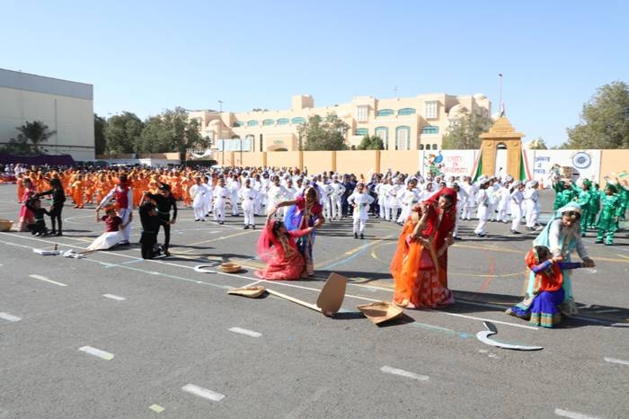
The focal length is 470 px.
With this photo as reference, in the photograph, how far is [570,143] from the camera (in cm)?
4747

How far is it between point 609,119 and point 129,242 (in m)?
45.0

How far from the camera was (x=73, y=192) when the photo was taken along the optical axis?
74.9ft

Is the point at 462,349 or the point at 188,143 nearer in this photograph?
the point at 462,349

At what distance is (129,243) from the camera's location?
12.4m

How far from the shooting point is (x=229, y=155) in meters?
61.8

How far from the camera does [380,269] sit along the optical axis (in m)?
10.0

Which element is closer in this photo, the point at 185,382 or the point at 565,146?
the point at 185,382

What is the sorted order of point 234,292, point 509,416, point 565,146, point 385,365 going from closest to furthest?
point 509,416 < point 385,365 < point 234,292 < point 565,146

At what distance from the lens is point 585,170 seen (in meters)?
32.1

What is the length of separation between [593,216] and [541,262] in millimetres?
12093

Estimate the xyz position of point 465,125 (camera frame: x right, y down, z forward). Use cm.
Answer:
(1843, -1029, 5697)

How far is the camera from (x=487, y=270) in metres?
10.0

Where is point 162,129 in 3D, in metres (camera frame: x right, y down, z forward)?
(-24.10, -12.58, 73.62)

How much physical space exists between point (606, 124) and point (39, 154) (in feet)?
222

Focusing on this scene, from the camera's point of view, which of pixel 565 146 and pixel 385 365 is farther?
pixel 565 146

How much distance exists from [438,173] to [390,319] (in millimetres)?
30713

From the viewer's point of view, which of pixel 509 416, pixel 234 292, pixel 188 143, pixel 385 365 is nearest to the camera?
pixel 509 416

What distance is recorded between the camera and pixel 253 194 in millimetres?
16438

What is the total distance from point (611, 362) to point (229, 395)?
13.8 ft

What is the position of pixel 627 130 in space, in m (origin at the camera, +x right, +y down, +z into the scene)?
(28.39, -7.13, 42.19)

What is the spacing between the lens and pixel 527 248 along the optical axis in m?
12.8

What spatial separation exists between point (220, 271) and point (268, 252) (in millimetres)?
1159
